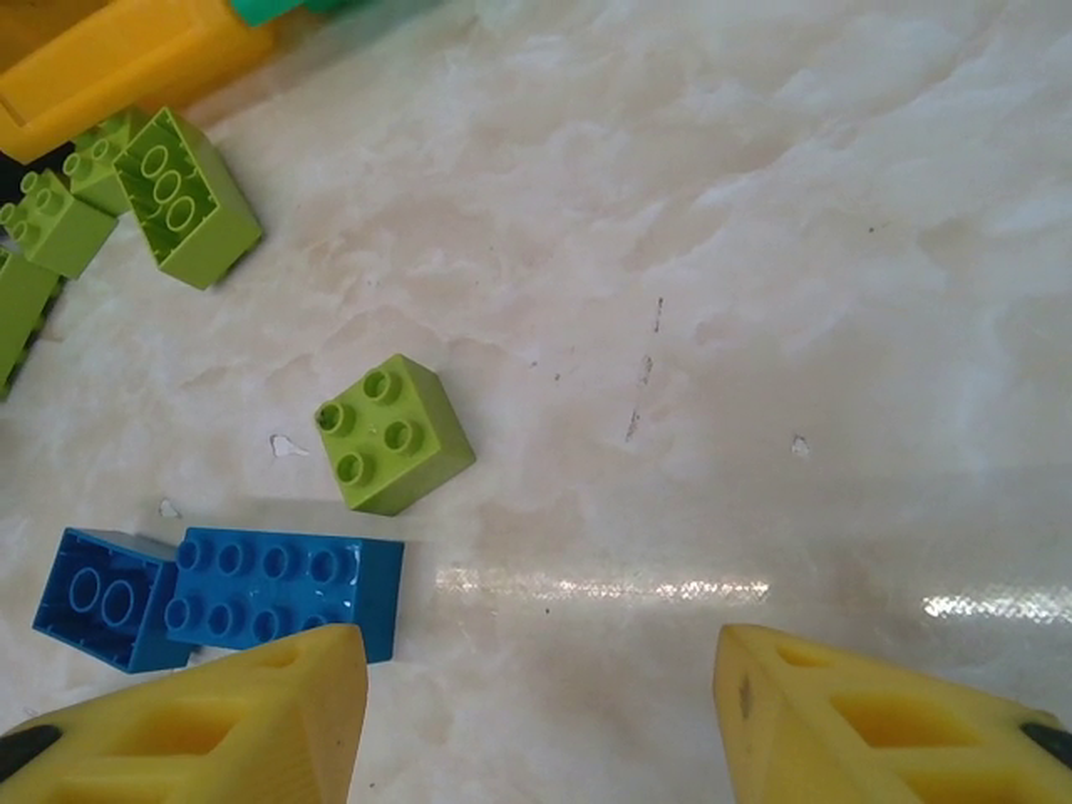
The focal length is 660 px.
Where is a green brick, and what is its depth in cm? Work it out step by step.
Position in the image: (396, 443)
Edge pixels: (335, 474), (448, 399)
Span in pixels = √((448 − 335)² + (474 − 399)²) = 136 px
Real span ≈ 3.6 cm
Distance from the camera = focal length × real span ÷ span in pixels = 660 × 3.6 ÷ 136 = 17.5 cm
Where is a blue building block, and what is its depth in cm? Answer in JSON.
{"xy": [252, 587], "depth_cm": 17.7}
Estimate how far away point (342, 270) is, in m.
0.22
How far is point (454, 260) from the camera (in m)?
0.20
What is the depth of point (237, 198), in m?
0.23
